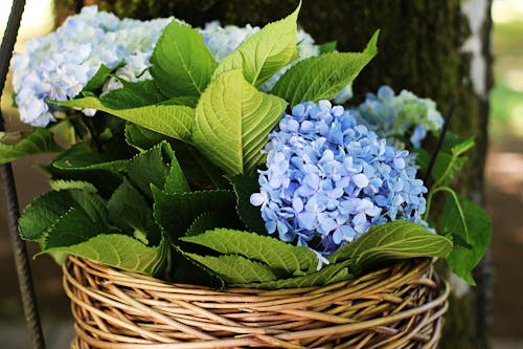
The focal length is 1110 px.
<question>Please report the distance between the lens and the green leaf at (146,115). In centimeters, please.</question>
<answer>101.6 cm</answer>
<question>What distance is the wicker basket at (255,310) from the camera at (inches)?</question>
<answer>38.6 in</answer>
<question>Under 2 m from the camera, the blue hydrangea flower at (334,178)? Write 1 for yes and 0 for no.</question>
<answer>1</answer>
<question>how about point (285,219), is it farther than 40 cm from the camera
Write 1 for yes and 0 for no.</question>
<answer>1</answer>
